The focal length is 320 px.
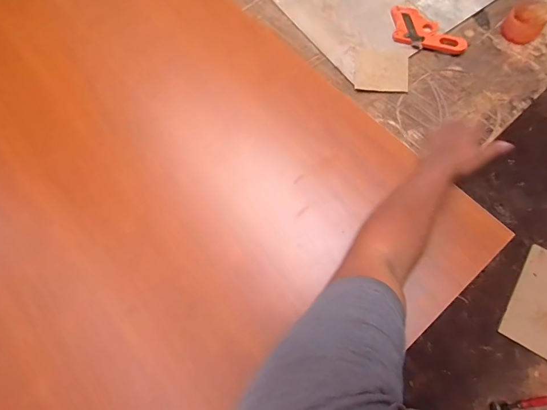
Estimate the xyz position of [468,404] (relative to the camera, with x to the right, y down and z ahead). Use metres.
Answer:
(0.708, 0.723, 1.118)

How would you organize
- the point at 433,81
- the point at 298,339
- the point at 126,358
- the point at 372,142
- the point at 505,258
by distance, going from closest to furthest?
the point at 298,339 < the point at 126,358 < the point at 372,142 < the point at 433,81 < the point at 505,258

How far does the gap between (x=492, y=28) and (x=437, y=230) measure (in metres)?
0.514

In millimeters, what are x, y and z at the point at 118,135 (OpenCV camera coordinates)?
(-309, -139, 668)

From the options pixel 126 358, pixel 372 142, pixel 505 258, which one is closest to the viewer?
pixel 126 358

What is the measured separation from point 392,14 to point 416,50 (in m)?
0.119

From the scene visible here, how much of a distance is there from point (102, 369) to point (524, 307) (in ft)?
4.814

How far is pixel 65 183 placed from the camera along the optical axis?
25.10 inches

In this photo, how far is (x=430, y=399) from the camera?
1.121m

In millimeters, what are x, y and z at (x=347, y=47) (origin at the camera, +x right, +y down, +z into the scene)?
(170, -358, 720)

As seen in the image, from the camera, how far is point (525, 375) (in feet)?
3.746

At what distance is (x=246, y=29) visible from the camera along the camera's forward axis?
0.668 metres

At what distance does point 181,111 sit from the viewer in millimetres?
665

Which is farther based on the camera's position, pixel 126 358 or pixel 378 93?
pixel 378 93

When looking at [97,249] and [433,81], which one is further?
[433,81]

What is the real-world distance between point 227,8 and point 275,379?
72.5cm

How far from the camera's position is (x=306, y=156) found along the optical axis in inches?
23.39

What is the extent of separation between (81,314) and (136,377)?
138mm

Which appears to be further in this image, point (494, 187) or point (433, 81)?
point (494, 187)

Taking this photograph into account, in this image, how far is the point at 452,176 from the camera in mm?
501

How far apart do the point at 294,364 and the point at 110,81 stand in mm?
711

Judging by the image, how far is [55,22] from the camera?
2.632ft

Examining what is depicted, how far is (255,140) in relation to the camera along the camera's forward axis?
0.628 meters
